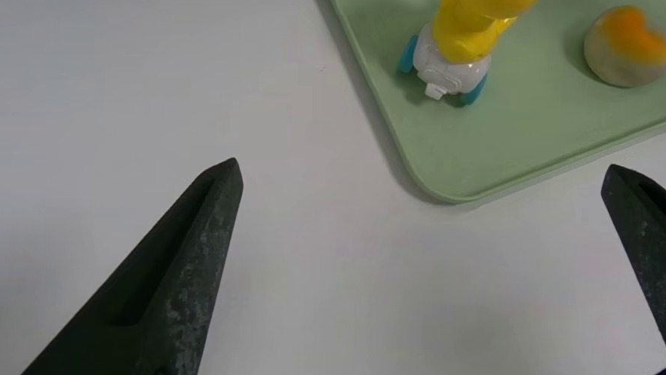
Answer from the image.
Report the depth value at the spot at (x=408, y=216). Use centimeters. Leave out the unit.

29.7

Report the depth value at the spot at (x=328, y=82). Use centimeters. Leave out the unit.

32.1

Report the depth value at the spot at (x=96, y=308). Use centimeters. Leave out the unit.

8.0

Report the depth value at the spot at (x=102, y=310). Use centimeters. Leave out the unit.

8.0

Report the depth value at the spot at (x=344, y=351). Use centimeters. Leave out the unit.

26.7

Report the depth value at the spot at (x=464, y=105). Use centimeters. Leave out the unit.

32.4

